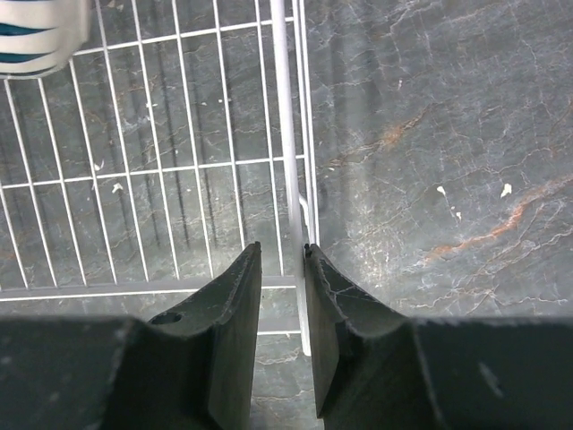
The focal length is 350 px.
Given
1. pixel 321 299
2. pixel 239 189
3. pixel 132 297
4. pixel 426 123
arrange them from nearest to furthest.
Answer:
1. pixel 321 299
2. pixel 426 123
3. pixel 239 189
4. pixel 132 297

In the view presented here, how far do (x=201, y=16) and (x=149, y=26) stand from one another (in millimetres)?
43

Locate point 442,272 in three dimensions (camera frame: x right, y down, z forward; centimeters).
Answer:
(12.7, 4.6, 28.3)

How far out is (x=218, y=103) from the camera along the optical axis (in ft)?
0.903

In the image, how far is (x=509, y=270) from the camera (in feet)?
0.904

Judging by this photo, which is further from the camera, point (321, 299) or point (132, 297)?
point (132, 297)

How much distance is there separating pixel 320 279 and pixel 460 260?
0.722 ft

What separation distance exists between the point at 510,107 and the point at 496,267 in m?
0.123

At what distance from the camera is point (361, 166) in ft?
0.893

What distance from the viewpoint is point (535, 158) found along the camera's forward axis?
0.255 m

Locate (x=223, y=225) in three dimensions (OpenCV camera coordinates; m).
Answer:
(-0.054, 0.008, 0.297)

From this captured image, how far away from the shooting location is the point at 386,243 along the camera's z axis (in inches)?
11.15

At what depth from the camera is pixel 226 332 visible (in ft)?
0.208

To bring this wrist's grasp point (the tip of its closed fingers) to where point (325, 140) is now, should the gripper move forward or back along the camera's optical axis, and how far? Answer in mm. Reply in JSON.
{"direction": "forward", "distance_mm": 122}

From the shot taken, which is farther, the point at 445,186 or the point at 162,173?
the point at 162,173

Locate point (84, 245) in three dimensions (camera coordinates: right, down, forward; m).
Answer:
(-0.186, 0.027, 0.319)

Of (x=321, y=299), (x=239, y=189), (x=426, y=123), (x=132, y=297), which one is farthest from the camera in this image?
(x=132, y=297)

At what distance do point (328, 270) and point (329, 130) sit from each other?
181mm

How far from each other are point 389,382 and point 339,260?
9.94 inches

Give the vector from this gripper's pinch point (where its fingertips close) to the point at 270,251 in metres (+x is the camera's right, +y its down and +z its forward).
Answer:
(-0.011, 0.013, 0.148)

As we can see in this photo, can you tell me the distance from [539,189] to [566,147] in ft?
0.111

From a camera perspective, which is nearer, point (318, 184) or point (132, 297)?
point (318, 184)

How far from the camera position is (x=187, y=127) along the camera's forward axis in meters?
0.283

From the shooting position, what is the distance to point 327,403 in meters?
0.079

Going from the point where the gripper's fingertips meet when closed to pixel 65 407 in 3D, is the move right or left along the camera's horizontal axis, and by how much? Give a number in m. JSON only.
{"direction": "left", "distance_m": 0.017}

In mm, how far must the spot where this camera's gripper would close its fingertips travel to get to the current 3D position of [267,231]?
145

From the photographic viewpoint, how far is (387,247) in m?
0.284
